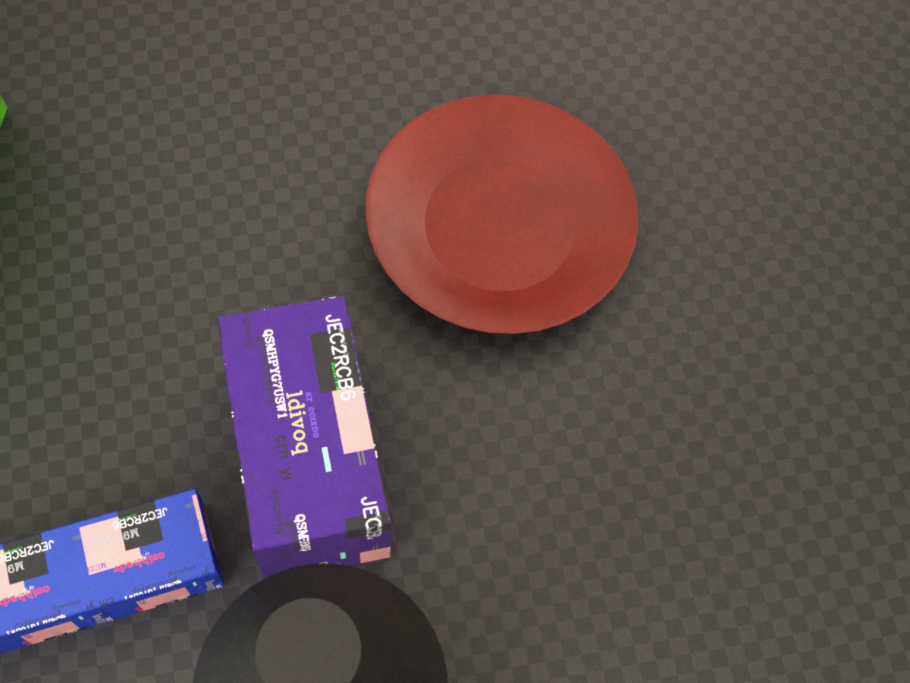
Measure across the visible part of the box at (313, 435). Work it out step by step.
Real size ≈ 6.9 cm
Edges: (237, 448), (371, 426)
Size in the image = √((371 − 237)² + (448 − 426)²) = 136 px
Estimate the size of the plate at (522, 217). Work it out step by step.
Real size ≈ 16.6 cm
Edges: (368, 187), (636, 240)
Size in the image = √((636 − 368)² + (240 − 187)²) = 273 px
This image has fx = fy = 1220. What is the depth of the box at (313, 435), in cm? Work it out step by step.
Depth = focal length × real size ÷ size in the image = 1220 × 6.9 ÷ 136 = 61.9 cm
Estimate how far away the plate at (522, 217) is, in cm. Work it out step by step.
Depth = focal length × real size ÷ size in the image = 1220 × 16.6 ÷ 273 = 74.2 cm
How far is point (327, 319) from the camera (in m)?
0.651
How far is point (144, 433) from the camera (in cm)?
69.5
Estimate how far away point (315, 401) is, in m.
0.632
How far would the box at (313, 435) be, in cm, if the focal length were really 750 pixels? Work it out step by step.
Depth = focal length × real size ÷ size in the image = 750 × 6.9 ÷ 136 = 38.1 cm
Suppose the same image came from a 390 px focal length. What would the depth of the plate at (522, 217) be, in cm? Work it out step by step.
Depth = focal length × real size ÷ size in the image = 390 × 16.6 ÷ 273 = 23.7 cm
